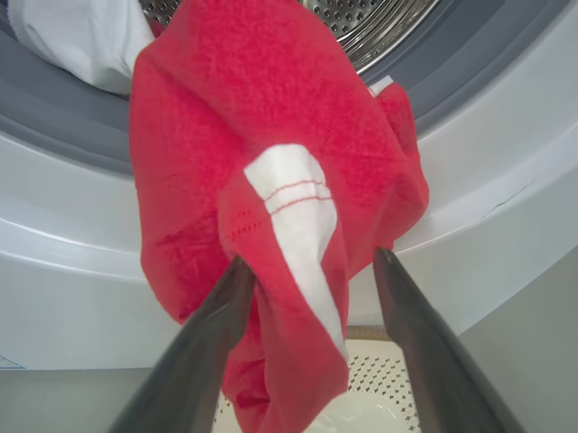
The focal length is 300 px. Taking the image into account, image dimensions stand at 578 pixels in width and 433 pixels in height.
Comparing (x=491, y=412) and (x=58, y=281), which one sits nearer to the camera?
(x=491, y=412)

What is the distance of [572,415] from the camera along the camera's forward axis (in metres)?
0.394

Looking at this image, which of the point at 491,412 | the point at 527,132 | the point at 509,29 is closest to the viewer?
the point at 491,412

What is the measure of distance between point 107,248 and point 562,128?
320 mm

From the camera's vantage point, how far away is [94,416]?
0.354 metres

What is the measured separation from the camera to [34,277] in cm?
22.2

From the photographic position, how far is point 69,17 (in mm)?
191

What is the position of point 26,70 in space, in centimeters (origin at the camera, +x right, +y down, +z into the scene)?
(-16.2, -9.1, 19.0)

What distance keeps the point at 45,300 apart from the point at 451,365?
0.301m

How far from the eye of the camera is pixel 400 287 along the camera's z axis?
79 mm

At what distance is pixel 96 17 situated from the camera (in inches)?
7.56

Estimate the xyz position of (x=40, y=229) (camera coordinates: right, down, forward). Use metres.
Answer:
(-0.173, 0.009, 0.213)

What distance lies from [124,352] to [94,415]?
0.356ft

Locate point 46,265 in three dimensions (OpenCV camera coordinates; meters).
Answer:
(-0.172, 0.035, 0.216)

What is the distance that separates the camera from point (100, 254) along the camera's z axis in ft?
0.751

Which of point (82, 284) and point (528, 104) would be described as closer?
point (528, 104)

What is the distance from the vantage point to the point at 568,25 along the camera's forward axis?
136mm

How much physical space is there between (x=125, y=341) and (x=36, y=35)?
27.2 centimetres

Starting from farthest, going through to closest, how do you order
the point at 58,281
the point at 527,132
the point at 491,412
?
the point at 58,281
the point at 527,132
the point at 491,412

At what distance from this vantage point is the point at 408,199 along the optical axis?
0.451 feet

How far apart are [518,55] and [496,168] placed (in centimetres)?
6.9

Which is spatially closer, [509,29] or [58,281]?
[509,29]

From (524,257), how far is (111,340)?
41.3cm
